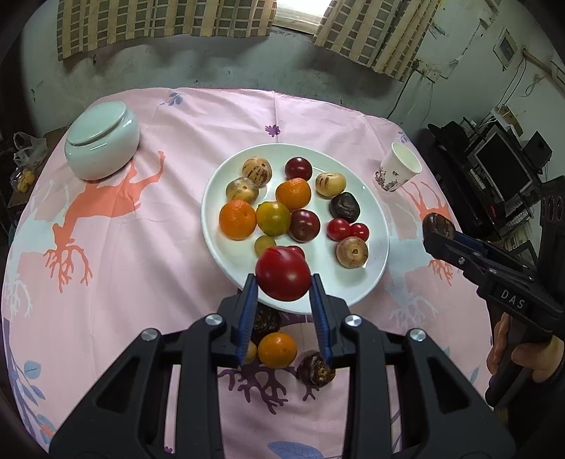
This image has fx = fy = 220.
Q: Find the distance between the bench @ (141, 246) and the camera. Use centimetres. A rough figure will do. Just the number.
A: 22
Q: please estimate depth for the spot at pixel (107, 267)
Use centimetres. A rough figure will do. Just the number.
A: 20
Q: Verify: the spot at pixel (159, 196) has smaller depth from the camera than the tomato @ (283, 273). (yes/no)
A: No
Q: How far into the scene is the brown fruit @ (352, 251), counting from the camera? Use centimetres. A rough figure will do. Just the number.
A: 26
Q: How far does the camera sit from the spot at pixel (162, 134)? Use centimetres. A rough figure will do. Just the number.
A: 31
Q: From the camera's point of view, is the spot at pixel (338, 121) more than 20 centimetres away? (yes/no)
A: Yes
